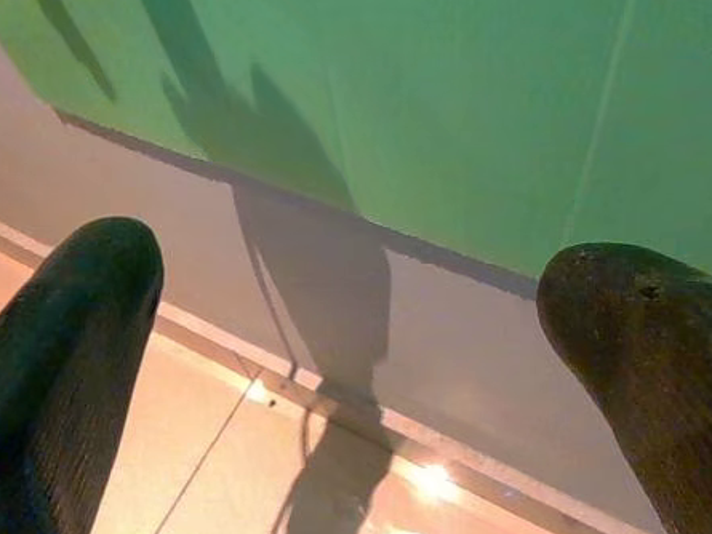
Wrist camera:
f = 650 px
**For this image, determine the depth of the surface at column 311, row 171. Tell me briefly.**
36.9cm from the camera.

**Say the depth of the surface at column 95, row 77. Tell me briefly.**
40.7cm.

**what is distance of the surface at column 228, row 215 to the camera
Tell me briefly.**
Approximately 50.0cm.

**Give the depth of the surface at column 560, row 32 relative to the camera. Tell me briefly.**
Estimated at 21.9cm.

